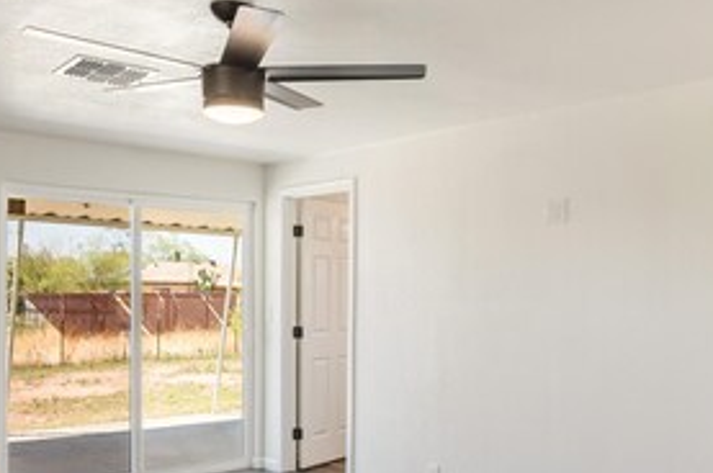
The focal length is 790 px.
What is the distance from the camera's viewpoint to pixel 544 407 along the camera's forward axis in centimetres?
434

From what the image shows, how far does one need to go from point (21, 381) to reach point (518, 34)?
4071mm

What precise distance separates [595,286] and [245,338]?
324 cm

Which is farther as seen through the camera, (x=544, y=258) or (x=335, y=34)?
(x=544, y=258)

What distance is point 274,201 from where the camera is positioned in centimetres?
642

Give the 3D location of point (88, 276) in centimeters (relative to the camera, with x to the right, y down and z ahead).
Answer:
(-187, 30, 572)

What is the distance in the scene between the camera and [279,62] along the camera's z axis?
3.59 metres

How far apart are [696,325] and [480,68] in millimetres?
1617

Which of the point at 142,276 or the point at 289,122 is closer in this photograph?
the point at 289,122

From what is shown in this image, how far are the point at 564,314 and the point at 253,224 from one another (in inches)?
120

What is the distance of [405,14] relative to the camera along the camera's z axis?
118 inches

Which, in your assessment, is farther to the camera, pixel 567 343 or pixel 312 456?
pixel 312 456

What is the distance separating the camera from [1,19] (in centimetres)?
314

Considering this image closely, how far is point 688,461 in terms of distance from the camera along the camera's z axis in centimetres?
366

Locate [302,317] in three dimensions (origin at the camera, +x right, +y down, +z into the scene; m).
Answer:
(-0.42, 0.67, 6.37)

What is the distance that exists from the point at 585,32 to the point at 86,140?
368 centimetres

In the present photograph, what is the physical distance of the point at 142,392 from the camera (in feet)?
19.1

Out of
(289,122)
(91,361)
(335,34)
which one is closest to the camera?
(335,34)

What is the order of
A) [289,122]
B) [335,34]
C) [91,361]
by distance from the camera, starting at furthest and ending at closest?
[91,361]
[289,122]
[335,34]

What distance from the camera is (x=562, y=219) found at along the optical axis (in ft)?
14.1

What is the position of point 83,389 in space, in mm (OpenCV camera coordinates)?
(-1953, 1122, 5791)

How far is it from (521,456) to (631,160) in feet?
5.89

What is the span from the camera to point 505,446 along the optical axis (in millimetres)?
4534
